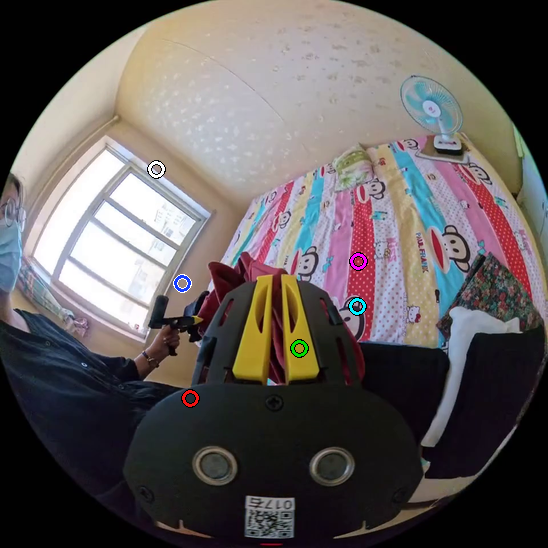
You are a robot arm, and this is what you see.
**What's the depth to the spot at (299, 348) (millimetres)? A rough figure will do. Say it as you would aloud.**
Sixty-nine millimetres

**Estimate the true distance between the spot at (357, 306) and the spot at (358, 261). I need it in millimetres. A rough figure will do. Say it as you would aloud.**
One hundred eighty-one millimetres

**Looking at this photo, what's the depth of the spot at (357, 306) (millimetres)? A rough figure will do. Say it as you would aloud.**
Four hundred ninety-seven millimetres

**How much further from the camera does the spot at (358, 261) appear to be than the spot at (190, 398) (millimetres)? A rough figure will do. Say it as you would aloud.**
Five hundred twenty-four millimetres

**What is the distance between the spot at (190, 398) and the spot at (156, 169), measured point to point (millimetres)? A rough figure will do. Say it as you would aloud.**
Two thousand three hundred forty-eight millimetres

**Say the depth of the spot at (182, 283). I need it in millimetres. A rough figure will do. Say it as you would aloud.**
One thousand five hundred ninety-seven millimetres

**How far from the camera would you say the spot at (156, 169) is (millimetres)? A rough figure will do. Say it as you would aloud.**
One thousand three hundred seventy millimetres

